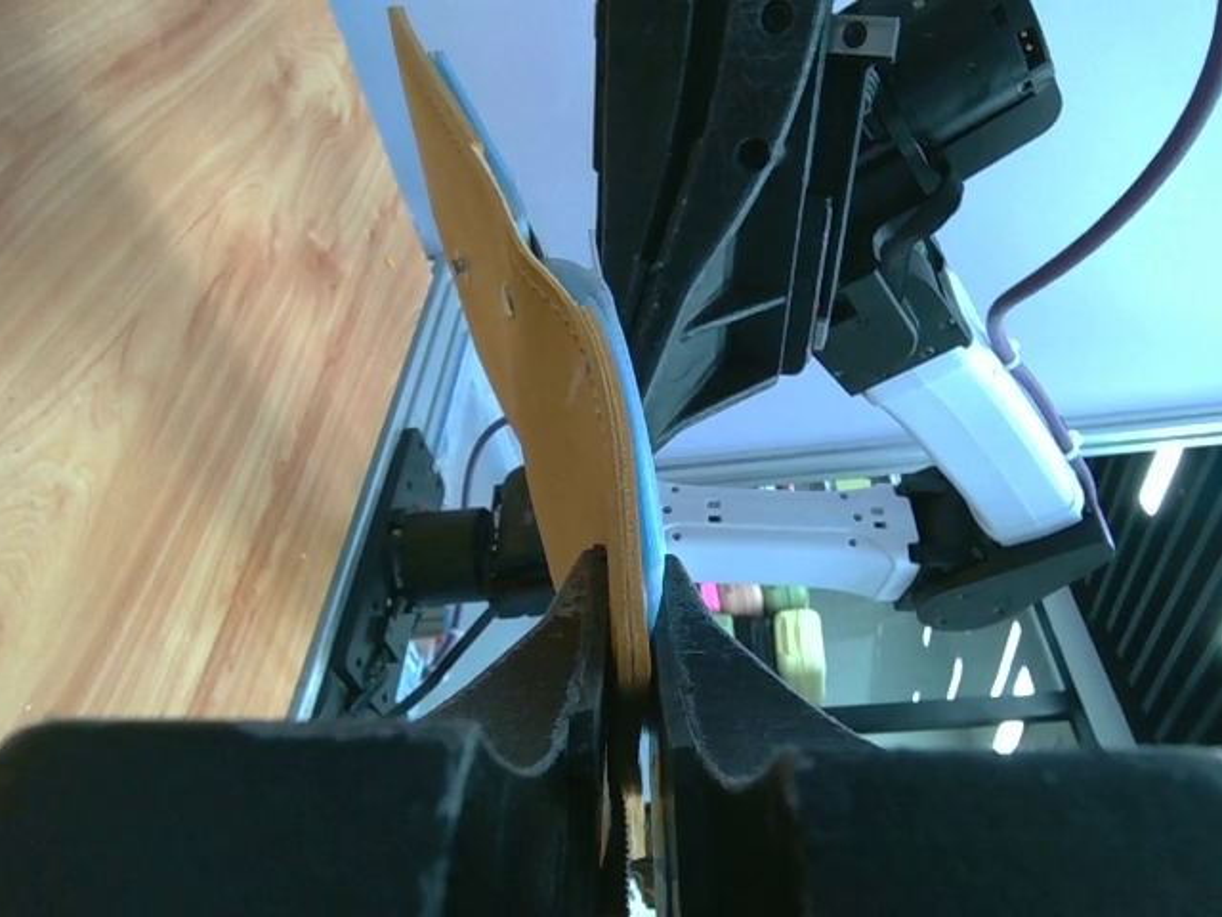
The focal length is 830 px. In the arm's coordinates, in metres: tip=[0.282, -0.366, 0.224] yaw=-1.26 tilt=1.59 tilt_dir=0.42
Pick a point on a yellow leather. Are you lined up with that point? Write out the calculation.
Yellow leather: at (552, 383)
Spot straight below the gripper: left of the image
Gap right in the image ≈ -0.032 m (measured parallel to the ground, though from here the point appears right of the landing spot)
Gap up in the image ≈ 0.015 m
Image right, in the arm's axes = (cos(yaw), sin(yaw)) = (cos(-1.26), sin(-1.26)) = (0.306, -0.952)
Image up, in the arm's axes = (-sin(yaw), cos(yaw)) = (0.952, 0.306)
Move = gap right × image right + gap up × image up = -0.032 × (0.306, -0.952) + 0.015 × (0.952, 0.306) = (0.004, 0.035) m
Goal = tip + move = (0.282, -0.366) + (0.004, 0.035) = (0.286, -0.331) m
Distance to move = √(0.004² + 0.035²) = 0.035 m
Lined up (within 0.02 m)? 0.035 ≥ 0.02, so no
